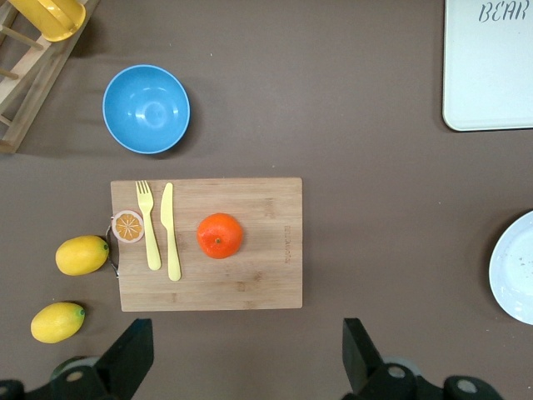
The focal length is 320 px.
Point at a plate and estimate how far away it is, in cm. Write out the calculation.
Location: (511, 260)
Edges: (510, 225), (510, 315)
Apparent size = 315 - 225 = 90 px
True size ≈ 16.4 cm
Distance = focal length * true size / apparent size = 320 * 16.4 / 90 = 58.3 cm
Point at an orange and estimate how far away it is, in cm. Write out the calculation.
Location: (219, 233)
Edges: (210, 215), (230, 255)
Apparent size = sqrt((230 - 210)^2 + (255 - 215)^2) = 45 px
True size ≈ 7.3 cm
Distance = focal length * true size / apparent size = 320 * 7.3 / 45 = 51.9 cm
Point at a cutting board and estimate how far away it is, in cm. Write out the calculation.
Location: (260, 277)
Edges: (118, 246), (302, 243)
Apparent size = sqrt((302 - 118)^2 + (246 - 243)^2) = 184 px
True size ≈ 32.3 cm
Distance = focal length * true size / apparent size = 320 * 32.3 / 184 = 56.2 cm
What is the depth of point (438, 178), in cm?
57.1
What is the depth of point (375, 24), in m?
0.537
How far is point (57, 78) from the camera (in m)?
0.538
